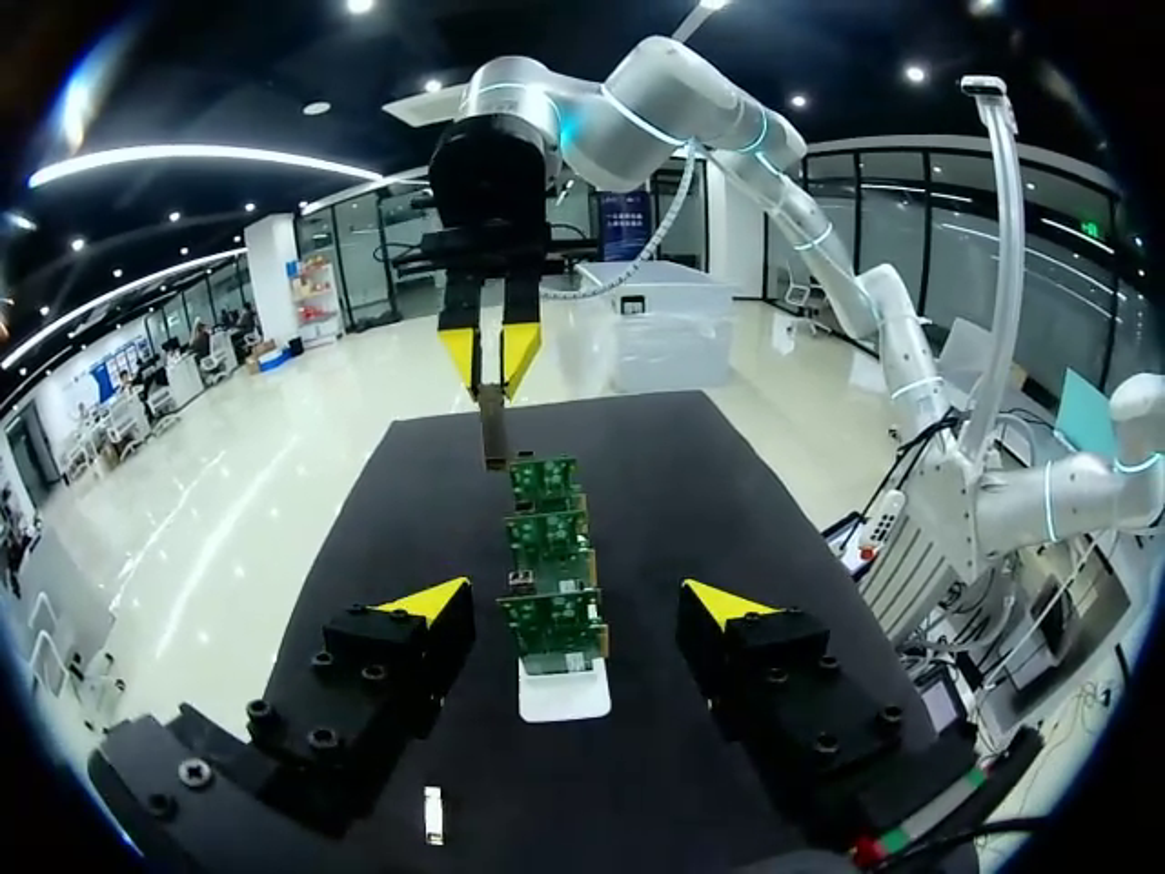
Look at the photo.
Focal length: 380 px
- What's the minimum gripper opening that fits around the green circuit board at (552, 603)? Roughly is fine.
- 71 millimeters
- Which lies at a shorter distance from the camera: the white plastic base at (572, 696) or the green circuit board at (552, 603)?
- the green circuit board
